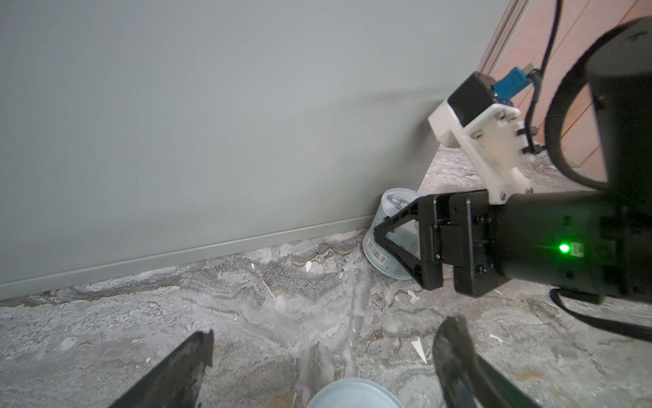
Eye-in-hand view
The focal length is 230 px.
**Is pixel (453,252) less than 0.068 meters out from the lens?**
no

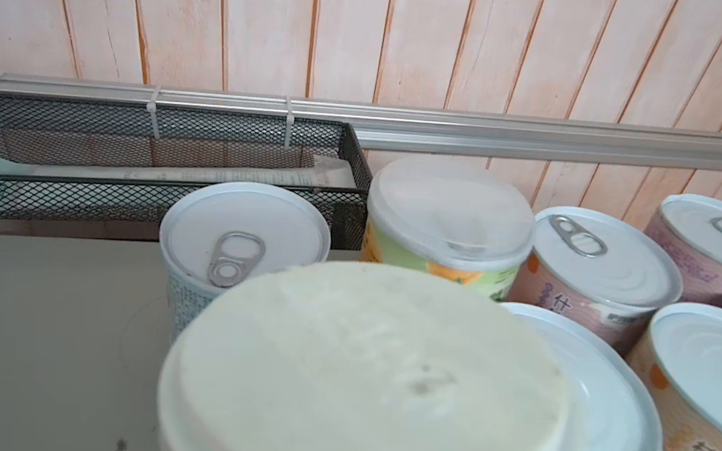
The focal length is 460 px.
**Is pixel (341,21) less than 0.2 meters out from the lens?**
no

